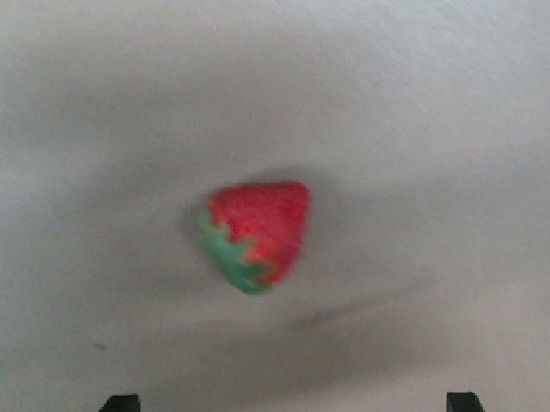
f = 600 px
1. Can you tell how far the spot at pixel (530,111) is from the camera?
Around 19.0 centimeters
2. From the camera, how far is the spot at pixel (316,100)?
Around 19.1 centimeters
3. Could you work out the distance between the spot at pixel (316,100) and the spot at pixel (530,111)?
Around 7.1 centimeters
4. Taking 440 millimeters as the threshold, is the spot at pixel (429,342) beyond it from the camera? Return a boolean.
False
